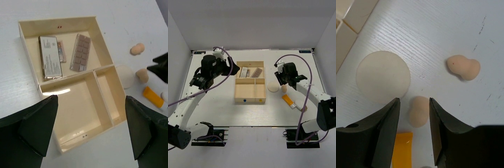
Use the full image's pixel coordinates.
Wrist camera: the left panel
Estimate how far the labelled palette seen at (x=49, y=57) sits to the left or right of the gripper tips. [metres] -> About 0.126m left, I think.
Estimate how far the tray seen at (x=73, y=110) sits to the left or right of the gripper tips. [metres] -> About 0.061m left, I think.
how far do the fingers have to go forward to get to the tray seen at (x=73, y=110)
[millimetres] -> Looks like 119mm.
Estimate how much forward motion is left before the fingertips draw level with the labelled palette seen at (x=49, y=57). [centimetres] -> That'd be 22.6cm.
